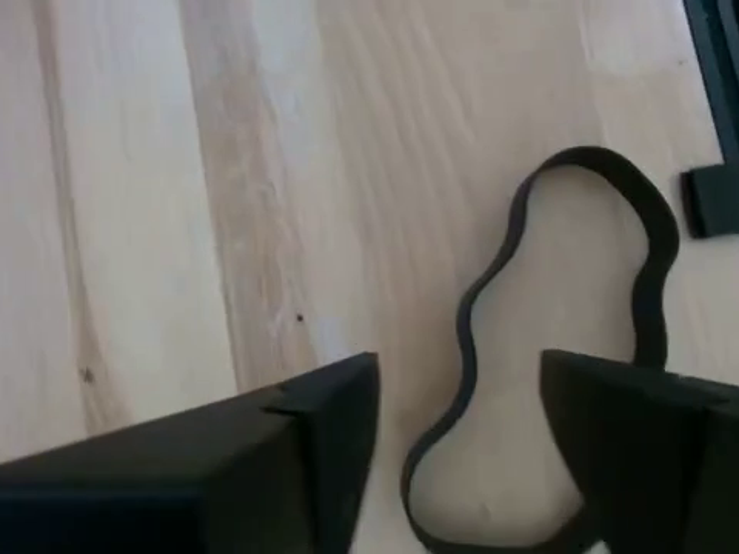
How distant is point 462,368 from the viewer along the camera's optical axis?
6.27 inches

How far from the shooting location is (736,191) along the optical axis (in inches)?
6.72

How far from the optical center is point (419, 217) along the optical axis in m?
0.17

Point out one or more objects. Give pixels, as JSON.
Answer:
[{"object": "thin black wavy rubber band", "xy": [655, 243]}]

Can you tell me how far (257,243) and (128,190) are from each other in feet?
0.15

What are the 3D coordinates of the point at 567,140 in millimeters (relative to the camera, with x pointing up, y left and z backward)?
(48, -70, -172)

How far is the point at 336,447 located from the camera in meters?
0.07

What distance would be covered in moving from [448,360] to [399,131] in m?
0.08

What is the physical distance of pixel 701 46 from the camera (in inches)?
6.99

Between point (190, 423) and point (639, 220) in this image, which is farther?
point (639, 220)

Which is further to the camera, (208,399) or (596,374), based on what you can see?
(208,399)

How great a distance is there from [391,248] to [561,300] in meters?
0.06

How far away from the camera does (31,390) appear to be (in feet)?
0.53

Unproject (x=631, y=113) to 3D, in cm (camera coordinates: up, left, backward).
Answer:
(6.0, -9.5, -17.4)

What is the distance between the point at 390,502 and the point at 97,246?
0.12 meters

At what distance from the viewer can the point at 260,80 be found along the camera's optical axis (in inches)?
6.86

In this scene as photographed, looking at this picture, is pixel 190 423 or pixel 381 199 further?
pixel 381 199

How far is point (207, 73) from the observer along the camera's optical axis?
17.4cm
